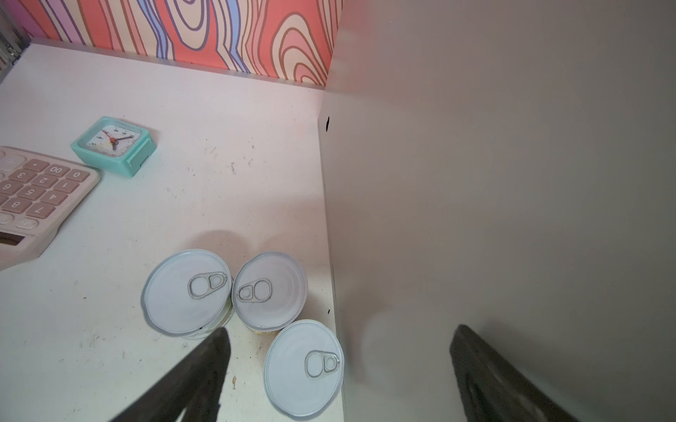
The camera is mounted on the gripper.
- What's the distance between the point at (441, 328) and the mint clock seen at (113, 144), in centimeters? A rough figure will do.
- Approx. 41 cm
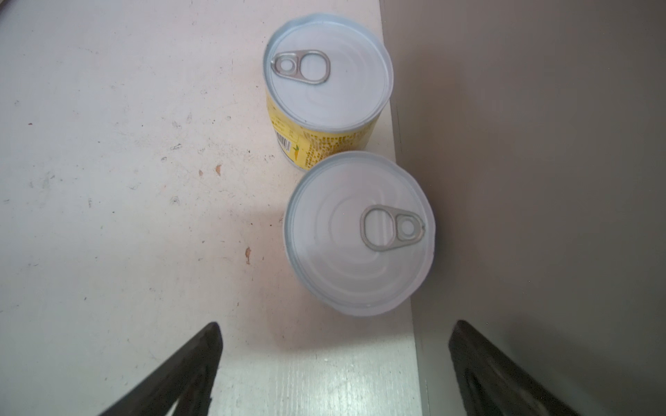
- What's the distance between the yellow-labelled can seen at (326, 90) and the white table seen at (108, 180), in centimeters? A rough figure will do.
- Approx. 16 cm
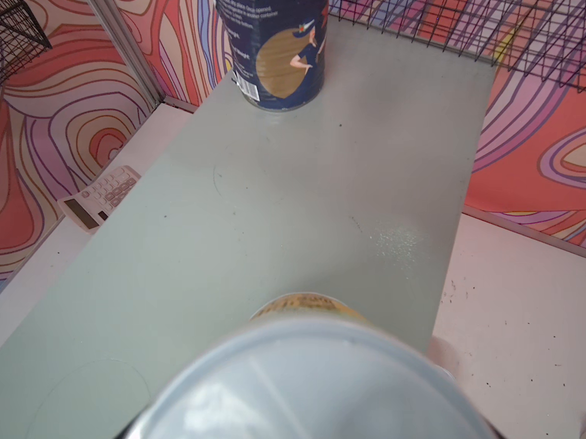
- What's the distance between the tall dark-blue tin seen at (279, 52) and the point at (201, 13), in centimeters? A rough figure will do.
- Approx. 46 cm
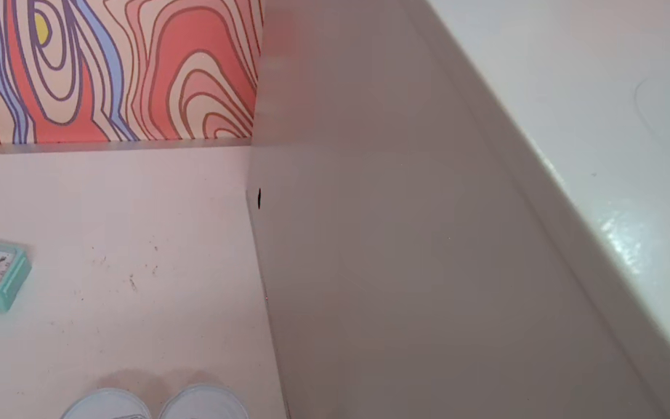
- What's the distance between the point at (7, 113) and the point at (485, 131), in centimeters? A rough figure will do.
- Approx. 63 cm
